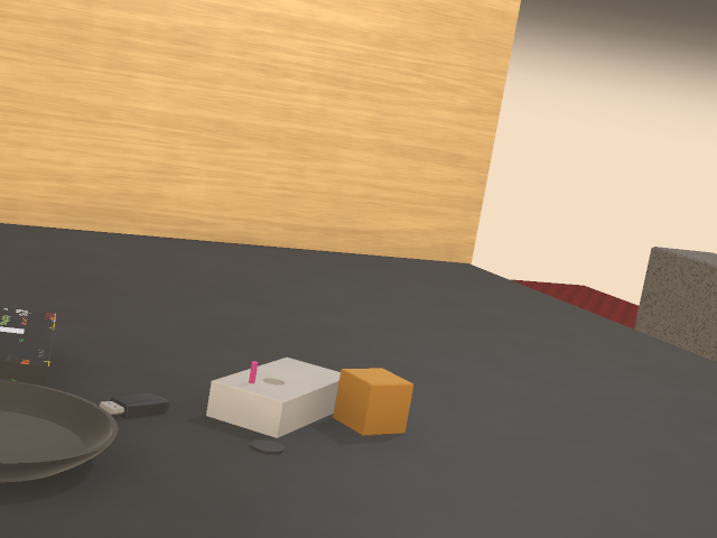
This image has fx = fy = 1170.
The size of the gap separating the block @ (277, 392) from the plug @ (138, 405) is 1.0 inches.
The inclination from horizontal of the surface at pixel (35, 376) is 90°.
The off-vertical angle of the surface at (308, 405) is 0°.
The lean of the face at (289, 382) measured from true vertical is 89°.
